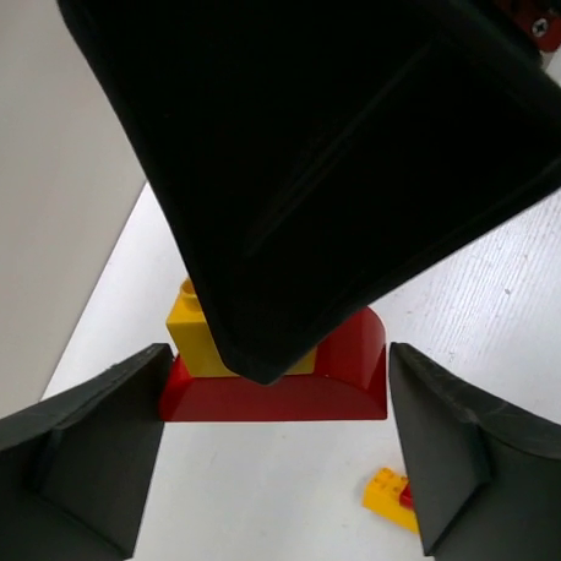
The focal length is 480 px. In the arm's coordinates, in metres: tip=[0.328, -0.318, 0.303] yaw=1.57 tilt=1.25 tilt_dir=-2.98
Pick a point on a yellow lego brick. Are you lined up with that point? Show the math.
Yellow lego brick: pixel (188, 327)
Spot straight below the gripper: (277, 353)
Offset right in the image ~ 0.002 m
Offset up in the image ~ -0.003 m
Image right, in the arm's axes = (cos(yaw), sin(yaw)) = (cos(1.57), sin(1.57)) = (0.001, 1.000)
Image up, in the arm's axes = (-sin(yaw), cos(yaw)) = (-1.000, 0.001)
Move = offset right * image right + offset up * image up = 0.002 * (0.001, 1.000) + (-0.003) * (-1.000, 0.001) = (0.003, 0.002) m
New position = tip + move = (0.328, -0.318) + (0.003, 0.002) = (0.331, -0.316) m
Length of the move = sqrt(0.003**2 + 0.002**2) = 0.004 m
Lined up (within 0.02 m)? 0.004 < 0.02, so yes
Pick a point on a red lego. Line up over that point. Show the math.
Red lego: pixel (346, 385)
Spot straight below the gripper: (277, 353)
Offset right in the image ~ 0.028 m
Offset up in the image ~ -0.014 m
Image right, in the arm's axes = (cos(yaw), sin(yaw)) = (cos(1.57), sin(1.57)) = (0.001, 1.000)
Image up, in the arm's axes = (-sin(yaw), cos(yaw)) = (-1.000, 0.001)
Move = offset right * image right + offset up * image up = 0.028 * (0.001, 1.000) + (-0.014) * (-1.000, 0.001) = (0.014, 0.028) m
New position = tip + move = (0.328, -0.318) + (0.014, 0.028) = (0.342, -0.290) m
Length of the move = sqrt(0.014**2 + 0.028**2) = 0.031 m
Lined up before the move (within 0.02 m)? 0.031 >= 0.02, so no
